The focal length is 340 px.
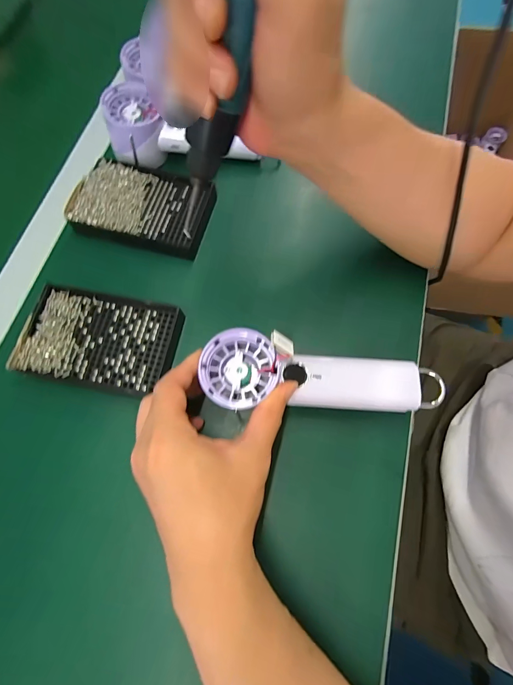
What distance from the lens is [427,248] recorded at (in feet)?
1.00

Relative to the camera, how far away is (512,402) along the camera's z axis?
0.32 meters

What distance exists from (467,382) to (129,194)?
1.491 feet

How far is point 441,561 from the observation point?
1.239 ft

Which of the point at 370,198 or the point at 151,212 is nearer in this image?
the point at 370,198

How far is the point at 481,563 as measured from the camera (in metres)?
0.28

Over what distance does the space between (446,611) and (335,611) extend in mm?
185

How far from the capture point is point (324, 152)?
21.4 centimetres

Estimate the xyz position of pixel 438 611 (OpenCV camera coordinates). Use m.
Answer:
(0.192, 0.283, 0.362)

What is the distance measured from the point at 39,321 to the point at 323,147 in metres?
0.29

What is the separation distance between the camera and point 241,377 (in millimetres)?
268

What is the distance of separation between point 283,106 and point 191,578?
272 mm

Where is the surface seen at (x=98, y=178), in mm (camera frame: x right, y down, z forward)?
(-171, -177, 363)

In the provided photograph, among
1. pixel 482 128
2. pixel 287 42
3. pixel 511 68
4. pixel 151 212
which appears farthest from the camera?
pixel 482 128

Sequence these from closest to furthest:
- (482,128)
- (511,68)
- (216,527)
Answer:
(216,527)
(511,68)
(482,128)

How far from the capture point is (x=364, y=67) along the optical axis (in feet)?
2.39

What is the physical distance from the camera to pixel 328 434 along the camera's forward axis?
0.33 m

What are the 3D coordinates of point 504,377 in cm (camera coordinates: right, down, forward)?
(25.7, 3.6, 35.5)

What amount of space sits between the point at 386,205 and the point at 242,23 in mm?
155

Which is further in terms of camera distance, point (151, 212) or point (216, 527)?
point (151, 212)

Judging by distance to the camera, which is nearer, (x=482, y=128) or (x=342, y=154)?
(x=342, y=154)

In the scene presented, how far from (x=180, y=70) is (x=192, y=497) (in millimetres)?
229

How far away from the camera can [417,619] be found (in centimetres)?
37.1
